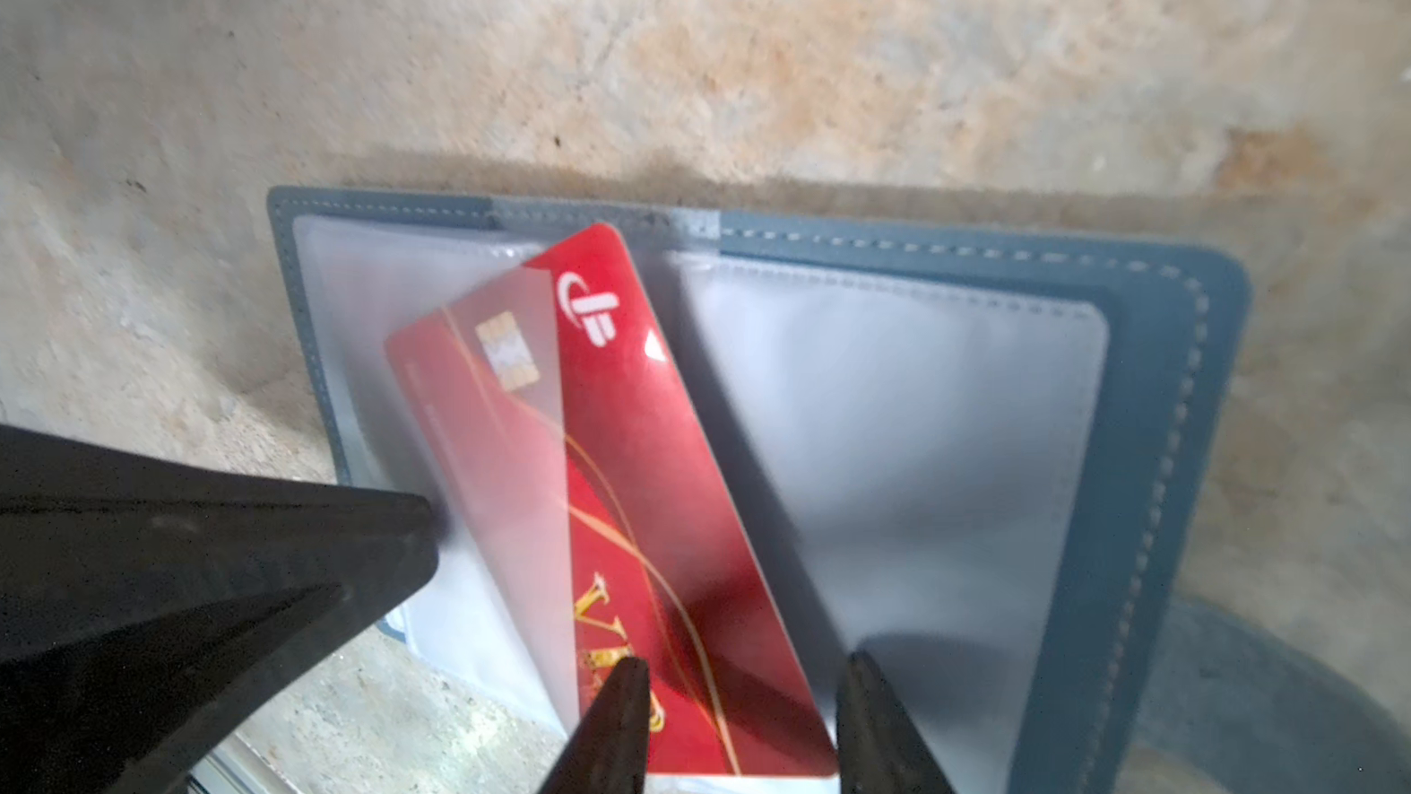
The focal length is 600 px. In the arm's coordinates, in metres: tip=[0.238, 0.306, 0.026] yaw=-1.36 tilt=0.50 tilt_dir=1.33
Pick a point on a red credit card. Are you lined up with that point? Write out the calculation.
Red credit card: at (670, 602)
Where the gripper would land: (728, 689)
Gap right in the picture: about -0.010 m
Gap up in the picture: about 0.012 m
Picture right, in the arm's axes = (cos(yaw), sin(yaw)) = (cos(-1.36), sin(-1.36)) = (0.209, -0.978)
Picture up, in the arm's axes = (-sin(yaw), cos(yaw)) = (0.978, 0.209)
Move = gap right * picture right + gap up * picture up = -0.010 * (0.209, -0.978) + 0.012 * (0.978, 0.209) = (0.010, 0.012) m
Goal = tip + move = (0.238, 0.306) + (0.010, 0.012) = (0.248, 0.318) m
Length of the move = sqrt(0.010^2 + 0.012^2) = 0.016 m
Lined up (within 0.02 m)? 0.016 < 0.02, so yes
